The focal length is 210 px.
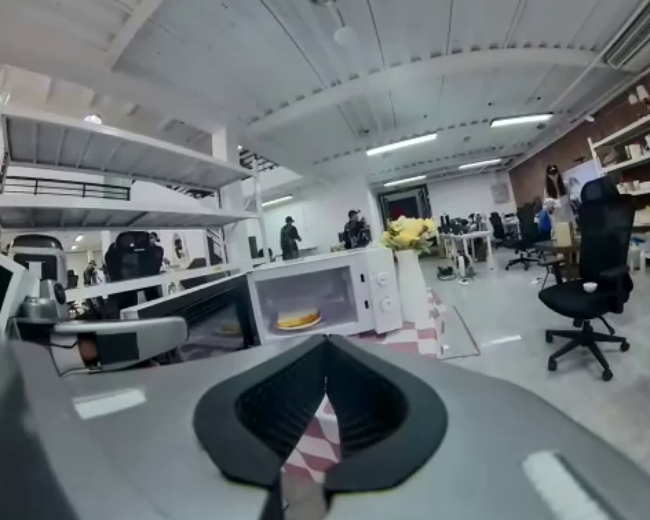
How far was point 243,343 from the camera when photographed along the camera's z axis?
505 mm

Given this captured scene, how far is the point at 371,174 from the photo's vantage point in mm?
4316

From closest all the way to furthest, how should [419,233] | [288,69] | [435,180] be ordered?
[419,233]
[288,69]
[435,180]

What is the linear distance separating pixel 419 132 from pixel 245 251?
3.72m

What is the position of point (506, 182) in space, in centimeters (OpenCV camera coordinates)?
(429.7, -173.0, 373.7)

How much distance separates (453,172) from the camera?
4.08m

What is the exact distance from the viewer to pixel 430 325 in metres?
0.58

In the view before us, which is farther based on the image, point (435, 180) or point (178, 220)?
point (435, 180)

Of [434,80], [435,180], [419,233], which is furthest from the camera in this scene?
[435,180]

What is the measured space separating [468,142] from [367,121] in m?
2.62

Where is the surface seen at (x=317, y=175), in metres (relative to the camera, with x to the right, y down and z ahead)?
(-0.174, -1.856, 4.323)

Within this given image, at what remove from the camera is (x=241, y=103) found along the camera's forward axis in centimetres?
203.9

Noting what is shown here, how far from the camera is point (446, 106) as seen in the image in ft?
8.04

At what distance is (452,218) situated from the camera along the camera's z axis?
423.2cm

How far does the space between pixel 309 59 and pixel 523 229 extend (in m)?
4.30

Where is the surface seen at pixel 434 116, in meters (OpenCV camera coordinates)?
(1.842, -2.371, 2.732)

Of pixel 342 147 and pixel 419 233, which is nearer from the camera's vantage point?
pixel 419 233

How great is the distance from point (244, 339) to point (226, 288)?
0.504 feet

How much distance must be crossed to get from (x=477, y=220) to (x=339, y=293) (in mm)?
4521

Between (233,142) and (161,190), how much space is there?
3.03 m

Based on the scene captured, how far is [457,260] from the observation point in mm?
3494

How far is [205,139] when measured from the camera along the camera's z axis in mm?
2844

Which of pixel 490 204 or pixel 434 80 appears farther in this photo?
pixel 490 204
